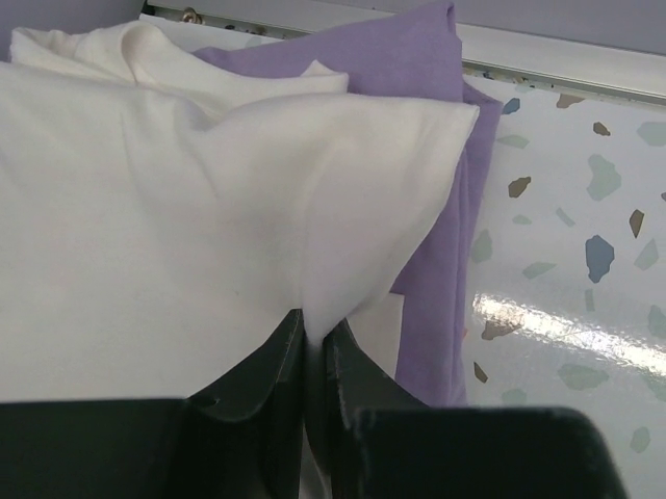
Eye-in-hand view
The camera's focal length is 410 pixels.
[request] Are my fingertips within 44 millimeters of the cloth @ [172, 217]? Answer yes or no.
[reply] No.
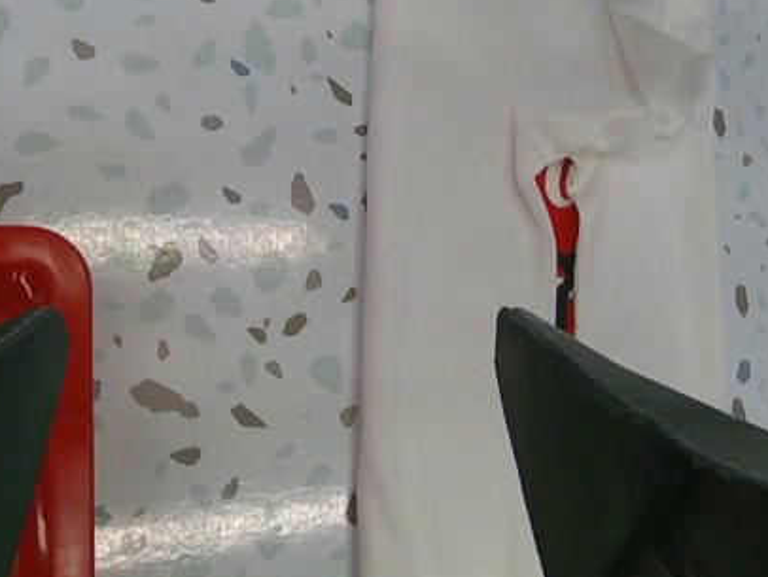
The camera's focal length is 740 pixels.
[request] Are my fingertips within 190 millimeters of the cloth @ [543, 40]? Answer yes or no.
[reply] No.
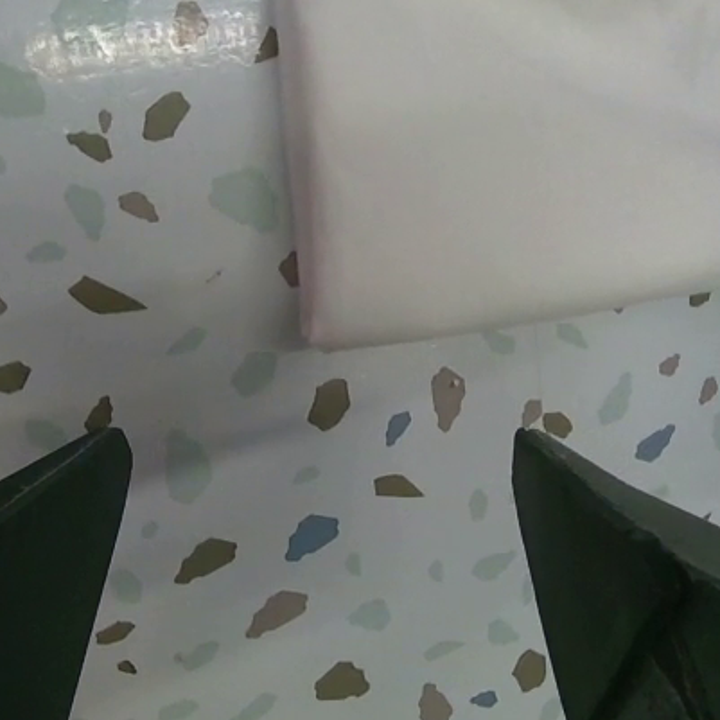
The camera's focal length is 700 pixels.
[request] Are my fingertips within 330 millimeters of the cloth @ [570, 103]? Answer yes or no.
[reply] Yes.
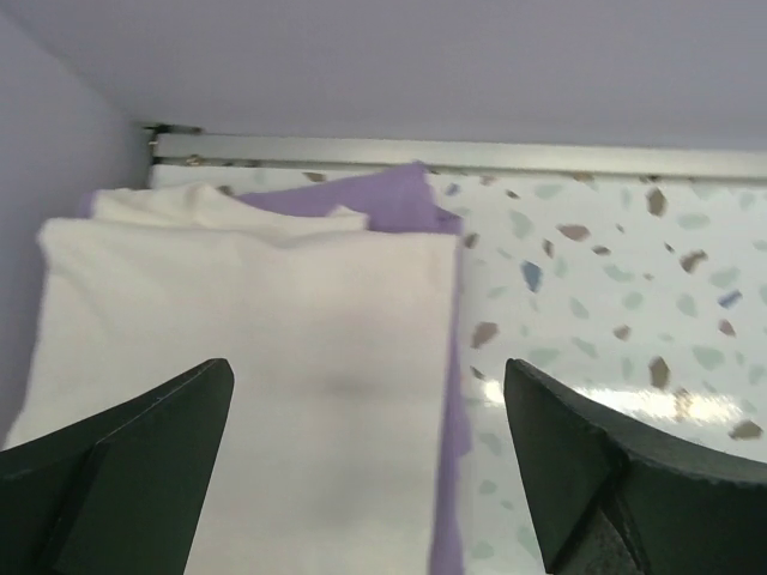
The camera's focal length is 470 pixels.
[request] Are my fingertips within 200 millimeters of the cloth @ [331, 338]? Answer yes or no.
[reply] Yes.
